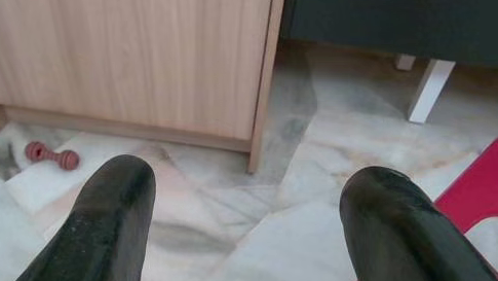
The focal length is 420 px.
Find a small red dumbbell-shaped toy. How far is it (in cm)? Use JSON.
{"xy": [52, 154], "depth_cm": 82.5}
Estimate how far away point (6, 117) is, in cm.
88.6
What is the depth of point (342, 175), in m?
0.856
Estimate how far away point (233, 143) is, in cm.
81.5
